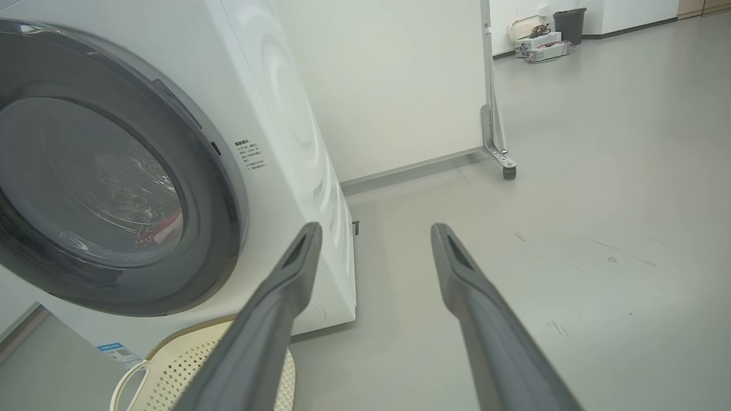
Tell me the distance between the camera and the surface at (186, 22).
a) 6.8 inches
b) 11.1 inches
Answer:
b)
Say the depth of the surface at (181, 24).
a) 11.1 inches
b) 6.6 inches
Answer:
a)
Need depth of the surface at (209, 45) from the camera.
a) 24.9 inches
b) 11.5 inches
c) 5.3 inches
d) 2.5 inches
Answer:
b)
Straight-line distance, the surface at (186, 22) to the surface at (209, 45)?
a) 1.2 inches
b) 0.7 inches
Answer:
a)
